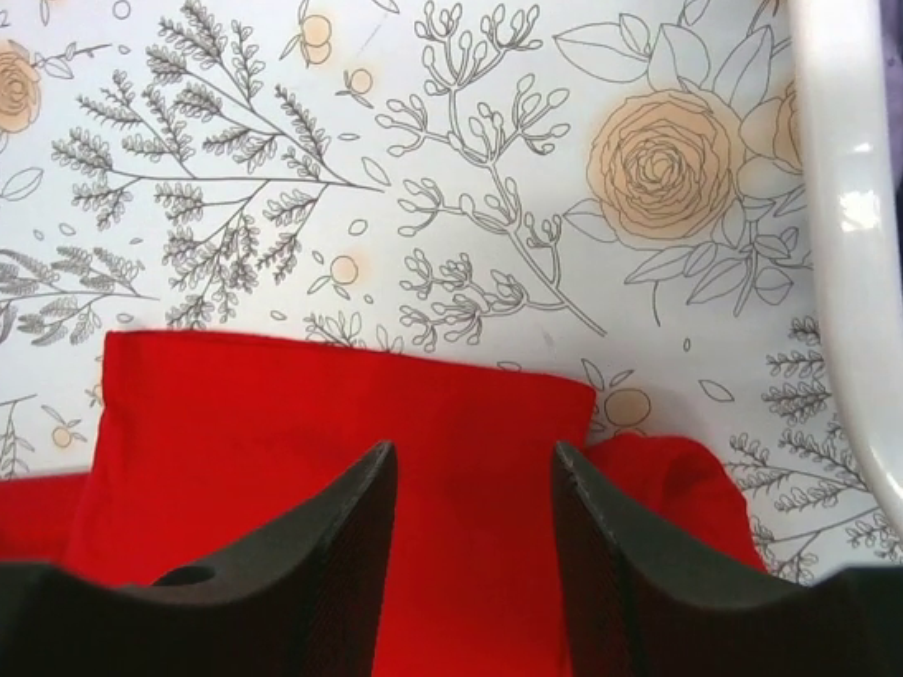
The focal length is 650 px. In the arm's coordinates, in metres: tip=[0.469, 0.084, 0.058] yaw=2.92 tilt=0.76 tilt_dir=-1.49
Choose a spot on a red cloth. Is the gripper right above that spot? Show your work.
Red cloth: at (225, 428)
Spot straight below the gripper: (510, 421)
Offset right in the picture ≈ -0.098 m
Offset up in the picture ≈ -0.010 m
Picture right, in the arm's axes = (cos(yaw), sin(yaw)) = (cos(2.92), sin(2.92)) = (-0.976, 0.220)
Picture up, in the arm's axes = (-sin(yaw), cos(yaw)) = (-0.220, -0.976)
Move = offset right · picture right + offset up · picture up = -0.098 · (-0.976, 0.220) + (-0.010) · (-0.220, -0.976) = (0.098, -0.012) m
Goal = tip + move = (0.469, 0.084) + (0.098, -0.012) = (0.567, 0.072) m
Length of the move = √(0.098² + (-0.012)²) = 0.099 m
Lined up (within 0.02 m)? 0.099 ≥ 0.02, so no
